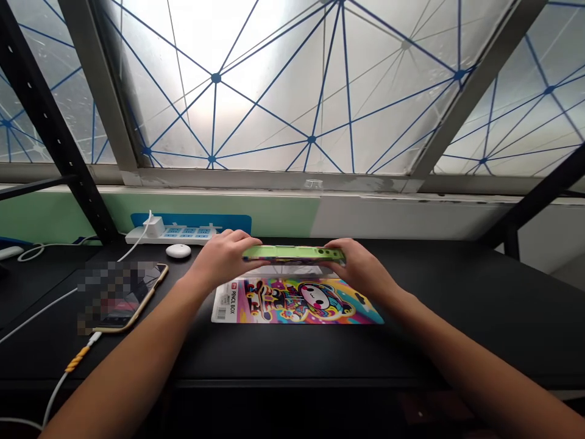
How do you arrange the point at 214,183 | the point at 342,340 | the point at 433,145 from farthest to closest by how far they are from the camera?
the point at 433,145, the point at 214,183, the point at 342,340

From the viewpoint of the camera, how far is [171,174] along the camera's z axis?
479 mm

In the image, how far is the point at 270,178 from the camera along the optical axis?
563mm

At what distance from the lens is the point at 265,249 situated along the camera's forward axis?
13.51 inches

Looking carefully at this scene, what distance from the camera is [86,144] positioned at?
0.41m

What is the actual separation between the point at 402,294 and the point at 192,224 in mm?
504

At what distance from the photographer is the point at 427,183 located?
2.424 ft

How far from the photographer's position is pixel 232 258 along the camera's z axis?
11.03 inches

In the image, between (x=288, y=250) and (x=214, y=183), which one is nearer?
(x=288, y=250)

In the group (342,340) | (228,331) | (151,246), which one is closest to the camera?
(228,331)

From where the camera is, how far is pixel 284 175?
0.57 meters

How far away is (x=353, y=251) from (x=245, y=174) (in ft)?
1.26

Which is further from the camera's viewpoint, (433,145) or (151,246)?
(433,145)

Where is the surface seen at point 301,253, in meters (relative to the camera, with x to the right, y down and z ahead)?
(0.014, 0.082, 0.367)

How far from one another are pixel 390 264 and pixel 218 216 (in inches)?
23.80

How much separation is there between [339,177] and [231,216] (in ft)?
1.17

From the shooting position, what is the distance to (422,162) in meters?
0.64

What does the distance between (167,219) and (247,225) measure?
9.44 inches

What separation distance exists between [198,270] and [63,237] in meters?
0.59

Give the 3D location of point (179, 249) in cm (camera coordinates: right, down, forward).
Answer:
(-26.8, 9.8, 41.3)

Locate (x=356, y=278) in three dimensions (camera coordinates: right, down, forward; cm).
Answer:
(9.7, 12.4, 34.2)

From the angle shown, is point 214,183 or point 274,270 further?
point 274,270

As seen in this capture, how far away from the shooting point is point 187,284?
0.25 m
